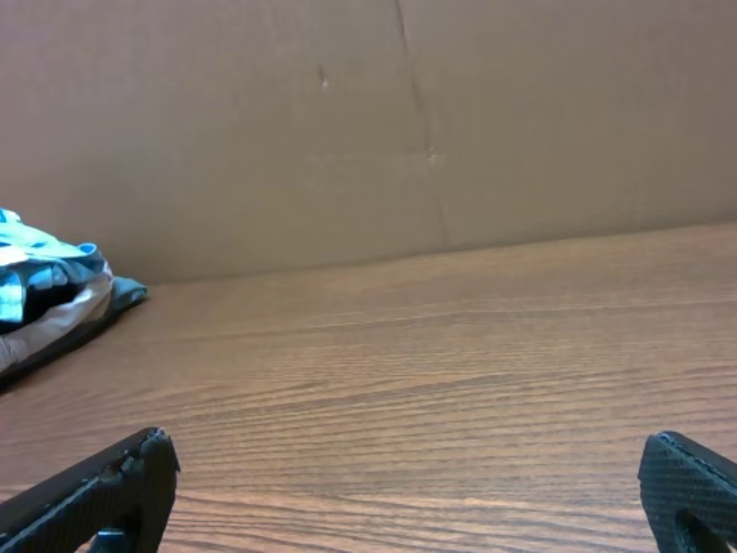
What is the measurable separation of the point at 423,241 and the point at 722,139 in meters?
0.353

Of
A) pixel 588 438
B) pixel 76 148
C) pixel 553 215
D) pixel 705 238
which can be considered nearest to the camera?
pixel 588 438

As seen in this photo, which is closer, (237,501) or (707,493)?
(707,493)

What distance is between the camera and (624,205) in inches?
22.00

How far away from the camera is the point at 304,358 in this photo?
1.625ft

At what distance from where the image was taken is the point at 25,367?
63.1cm

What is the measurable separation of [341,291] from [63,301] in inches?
13.30

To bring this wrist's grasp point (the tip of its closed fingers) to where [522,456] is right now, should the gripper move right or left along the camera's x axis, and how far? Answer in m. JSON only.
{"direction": "right", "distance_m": 0.094}

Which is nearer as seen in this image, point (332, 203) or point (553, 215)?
point (553, 215)

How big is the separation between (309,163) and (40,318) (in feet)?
1.186

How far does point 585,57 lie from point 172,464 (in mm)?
539

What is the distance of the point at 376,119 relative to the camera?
1.886 ft

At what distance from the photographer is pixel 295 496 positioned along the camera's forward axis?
34.1 cm

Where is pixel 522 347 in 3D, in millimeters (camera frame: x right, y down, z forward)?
(134, 62, 421)

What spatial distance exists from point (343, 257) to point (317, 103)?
0.204 meters

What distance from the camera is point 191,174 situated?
2.219ft

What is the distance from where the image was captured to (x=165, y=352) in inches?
23.03

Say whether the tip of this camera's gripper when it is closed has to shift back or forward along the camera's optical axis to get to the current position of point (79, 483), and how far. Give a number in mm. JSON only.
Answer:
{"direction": "back", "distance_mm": 22}

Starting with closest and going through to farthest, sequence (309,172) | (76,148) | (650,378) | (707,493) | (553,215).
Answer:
(707,493) → (650,378) → (553,215) → (309,172) → (76,148)

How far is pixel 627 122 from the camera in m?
0.514

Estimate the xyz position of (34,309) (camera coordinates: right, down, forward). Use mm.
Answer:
(-384, 38, 603)

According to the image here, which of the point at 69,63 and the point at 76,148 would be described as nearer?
the point at 69,63

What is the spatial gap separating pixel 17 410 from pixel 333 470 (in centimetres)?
38.9

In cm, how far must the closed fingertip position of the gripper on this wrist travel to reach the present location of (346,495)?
26.1

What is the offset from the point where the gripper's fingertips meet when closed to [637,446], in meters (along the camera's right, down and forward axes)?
(0.164, 0.073, 0.207)

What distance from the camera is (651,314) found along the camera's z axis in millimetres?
418

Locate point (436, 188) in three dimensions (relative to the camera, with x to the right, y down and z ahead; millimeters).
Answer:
(84, -108, 602)
